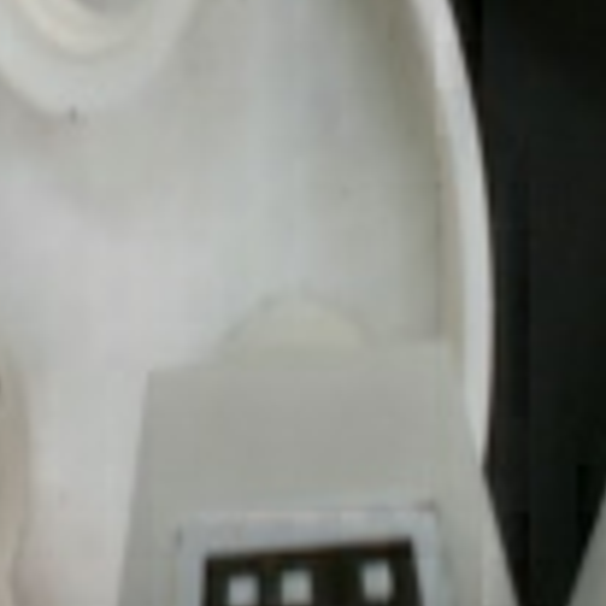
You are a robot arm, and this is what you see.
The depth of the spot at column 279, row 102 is 0.134 m.
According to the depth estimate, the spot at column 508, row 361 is 0.143 m from the camera.
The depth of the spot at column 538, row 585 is 0.148 m.
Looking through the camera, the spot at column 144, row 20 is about 0.129 m away.
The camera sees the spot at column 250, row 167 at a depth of 0.136 m.
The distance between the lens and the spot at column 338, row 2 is 0.132 m.
